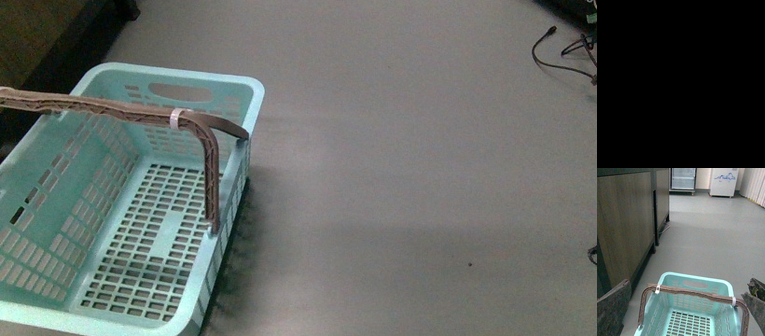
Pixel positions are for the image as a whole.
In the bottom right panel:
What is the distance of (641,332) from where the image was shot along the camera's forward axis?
0.39 meters

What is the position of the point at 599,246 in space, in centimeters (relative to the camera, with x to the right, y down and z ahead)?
(-24.4, -1.7, 41.8)

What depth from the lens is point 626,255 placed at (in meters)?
0.61

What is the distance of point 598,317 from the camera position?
0.06m

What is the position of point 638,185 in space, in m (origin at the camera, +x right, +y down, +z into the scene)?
(-0.207, -0.327, 0.696)

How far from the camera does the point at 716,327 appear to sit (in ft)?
1.86

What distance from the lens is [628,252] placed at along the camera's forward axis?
629 mm

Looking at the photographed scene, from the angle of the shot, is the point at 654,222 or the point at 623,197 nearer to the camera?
the point at 623,197

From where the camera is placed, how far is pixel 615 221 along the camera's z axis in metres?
0.50

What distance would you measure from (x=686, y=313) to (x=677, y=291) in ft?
1.06

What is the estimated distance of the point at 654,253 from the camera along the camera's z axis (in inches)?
41.81

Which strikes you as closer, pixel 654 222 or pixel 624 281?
pixel 624 281

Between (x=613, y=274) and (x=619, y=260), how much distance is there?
0.06 m

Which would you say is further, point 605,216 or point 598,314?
point 605,216

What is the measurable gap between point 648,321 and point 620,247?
0.949ft

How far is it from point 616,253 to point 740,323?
466 mm

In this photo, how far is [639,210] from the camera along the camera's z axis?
28.99 inches
